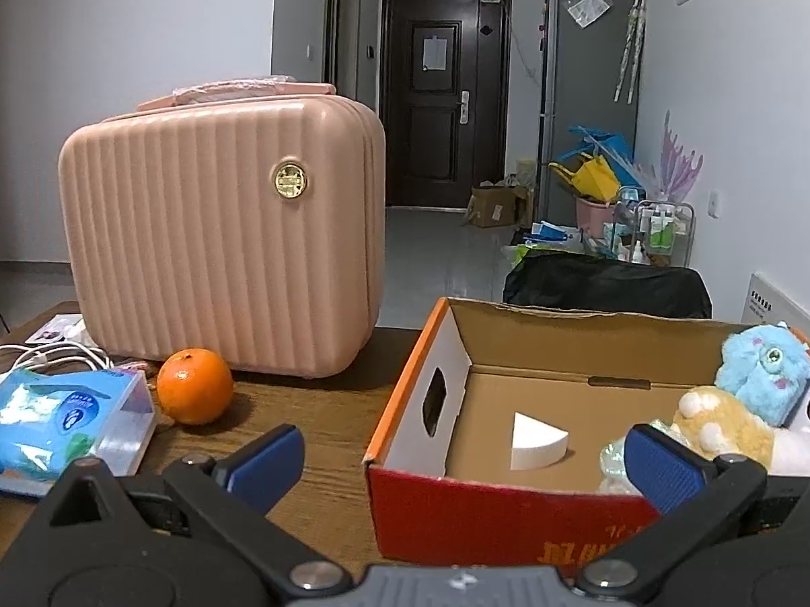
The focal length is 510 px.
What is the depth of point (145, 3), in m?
2.069
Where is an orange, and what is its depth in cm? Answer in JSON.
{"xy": [194, 387], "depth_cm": 33.2}
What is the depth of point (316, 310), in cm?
38.1
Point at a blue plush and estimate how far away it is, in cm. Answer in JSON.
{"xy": [761, 370], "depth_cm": 36.2}
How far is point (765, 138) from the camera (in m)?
1.254
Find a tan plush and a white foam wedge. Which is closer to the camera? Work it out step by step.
Tan plush: pixel (728, 431), depth ~ 27.3 cm
White foam wedge: pixel (536, 441), depth ~ 32.8 cm
Comparison: 27.3 < 32.8
Closer: tan plush
